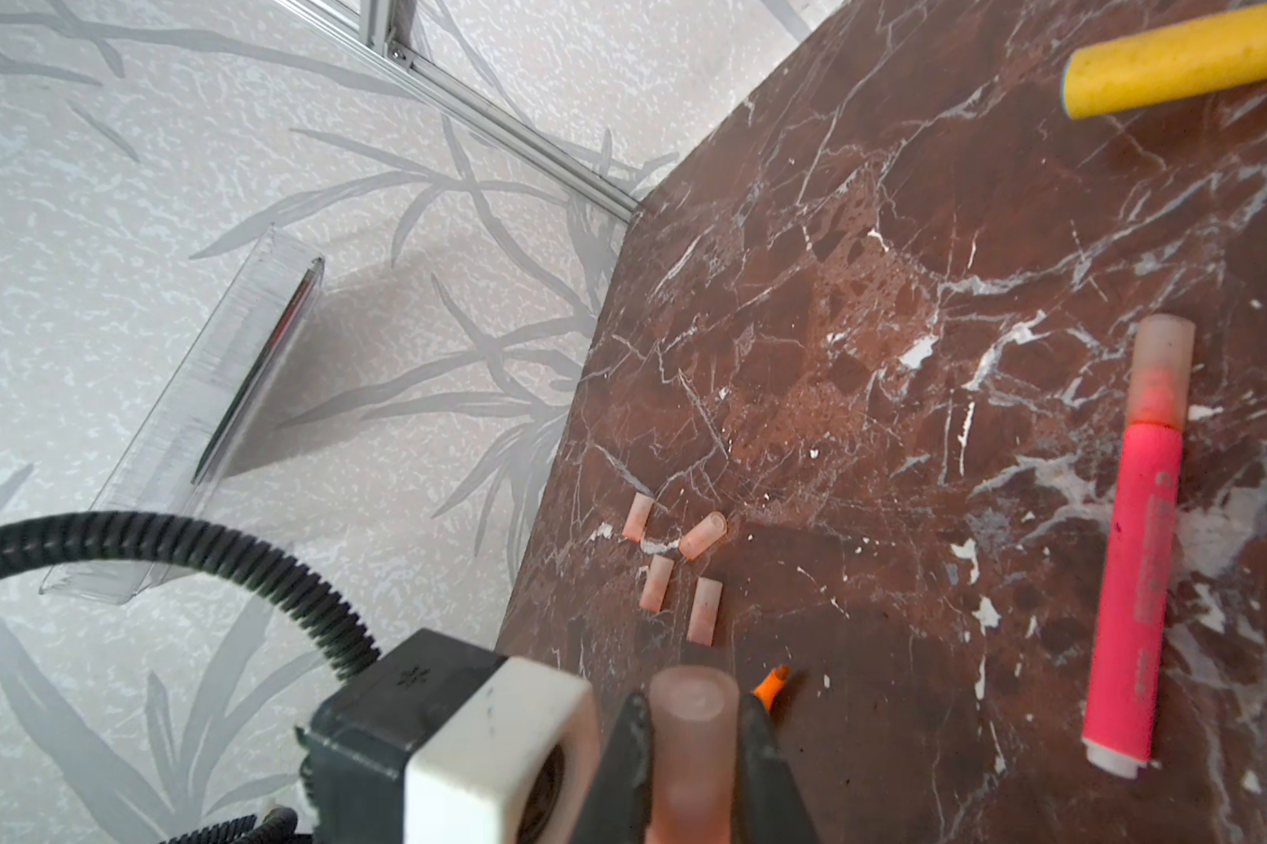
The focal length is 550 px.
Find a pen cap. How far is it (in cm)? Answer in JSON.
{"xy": [1163, 343], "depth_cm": 18.4}
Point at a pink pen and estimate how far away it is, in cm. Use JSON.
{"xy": [1124, 669], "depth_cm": 16.2}
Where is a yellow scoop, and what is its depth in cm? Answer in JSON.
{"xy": [1217, 51], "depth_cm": 19.1}
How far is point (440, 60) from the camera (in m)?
0.745
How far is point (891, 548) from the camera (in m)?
0.257
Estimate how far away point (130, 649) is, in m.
0.551
